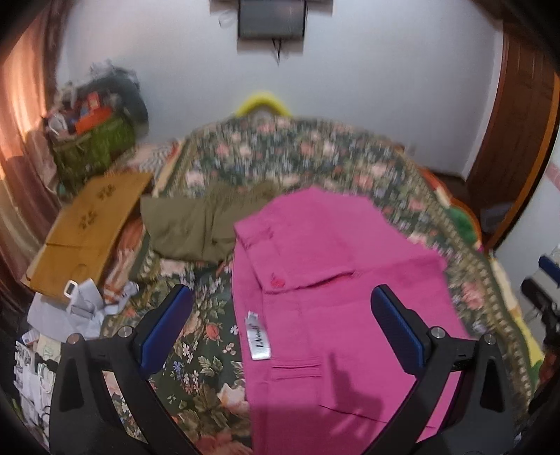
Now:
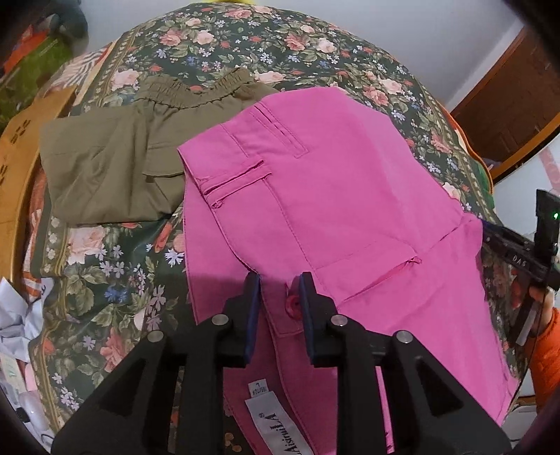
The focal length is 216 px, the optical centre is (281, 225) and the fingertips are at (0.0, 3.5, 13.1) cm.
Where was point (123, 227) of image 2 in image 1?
[197, 263]
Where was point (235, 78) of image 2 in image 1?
[264, 185]
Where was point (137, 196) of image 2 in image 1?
[207, 249]
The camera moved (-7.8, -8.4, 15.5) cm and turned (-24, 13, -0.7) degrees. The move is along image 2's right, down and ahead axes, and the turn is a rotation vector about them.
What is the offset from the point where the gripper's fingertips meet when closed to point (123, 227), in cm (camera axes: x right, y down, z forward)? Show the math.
Match in image 1: (197, 263)
Lens distortion: too large to triangulate
Estimated depth ≈ 18.2 cm
Right of the camera ≈ -16.6 cm
Down from the camera ≈ 0.2 cm
From the fingertips = (right, down, depth) - fingertips = (-16.6, 0.2, 18.2) - (0.0, 3.5, 13.1) = (-16.6, -3.3, 5.1) cm
Between the fingers? no
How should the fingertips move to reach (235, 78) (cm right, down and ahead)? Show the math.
Match in image 1: (264, 185)
Lens distortion: too large to triangulate
Estimated depth ≈ 24.2 cm
Right of the camera ≈ -6.4 cm
Down from the camera ≈ -20.2 cm
From the fingertips = (right, down, depth) - fingertips = (-6.4, -20.2, 24.2) - (0.0, 3.5, 13.1) = (-6.4, -23.7, 11.1) cm
Between the fingers? no
